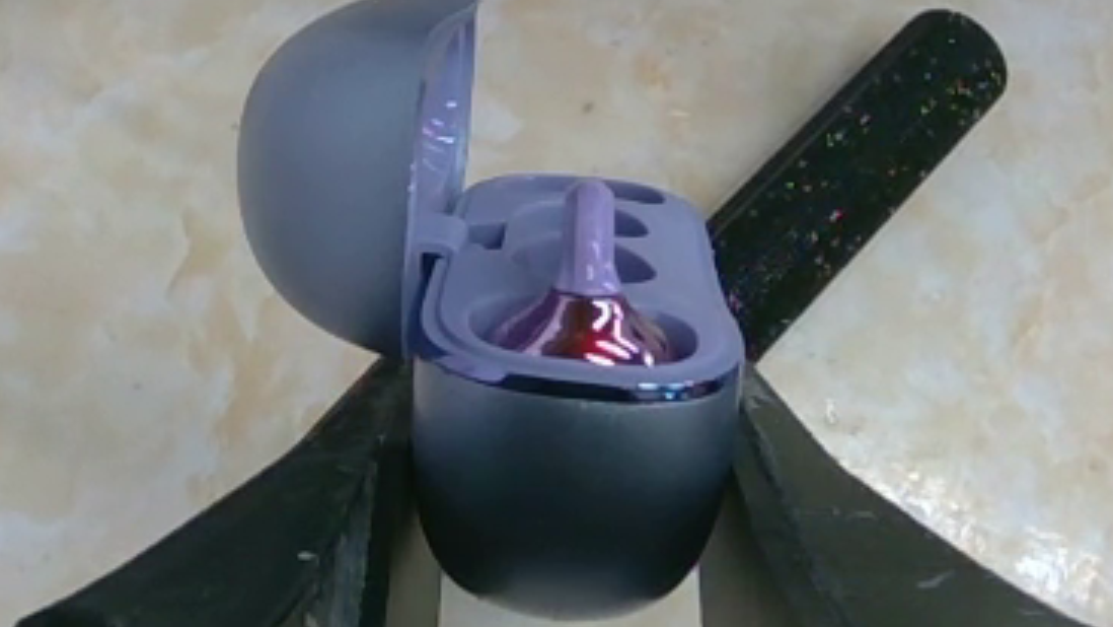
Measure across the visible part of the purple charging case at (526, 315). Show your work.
Real size ≈ 5.5 cm
Edge pixels: (341, 9), (683, 574)
Size in the image = √((683 - 341)² + (574 - 9)²) = 660 px
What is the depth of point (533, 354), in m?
0.101
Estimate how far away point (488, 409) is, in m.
0.100
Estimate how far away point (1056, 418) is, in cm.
40.7
